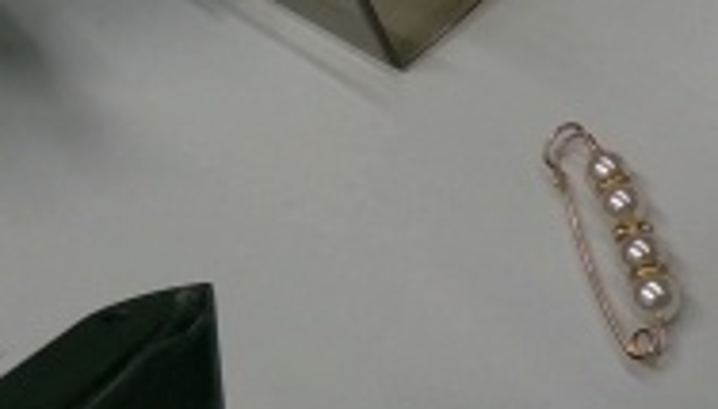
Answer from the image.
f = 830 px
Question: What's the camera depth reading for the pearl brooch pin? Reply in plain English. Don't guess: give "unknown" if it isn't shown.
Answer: Seen from the camera, the pearl brooch pin lies at a depth of 19.4 centimetres.

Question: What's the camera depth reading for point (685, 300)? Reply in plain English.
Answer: From the look of it, point (685, 300) is 17.8 centimetres from the camera.

